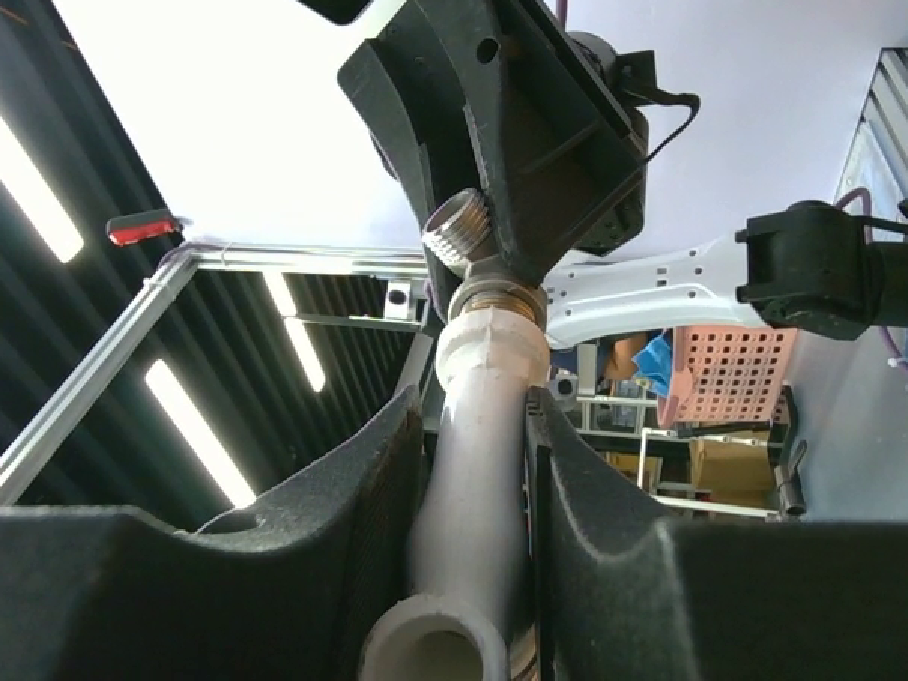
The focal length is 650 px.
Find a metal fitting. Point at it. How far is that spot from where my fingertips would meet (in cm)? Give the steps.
Where the fingertips would meet: at (476, 401), depth ≈ 14.9 cm
Metal fitting: at (457, 238), depth ≈ 17.6 cm
Forward = object depth - fingertip depth = 17.6 - 14.9 = 2.7 cm
Right of the fingertips ≈ -0.6 cm
Down from the fingertips ≈ -4.1 cm
Distance = √(forward² + right² + down²) = √(2.7² + (-0.6)² + (-4.1)²) = 4.9 cm
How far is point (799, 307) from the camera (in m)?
0.441
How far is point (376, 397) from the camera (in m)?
4.742
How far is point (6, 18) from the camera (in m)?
1.913
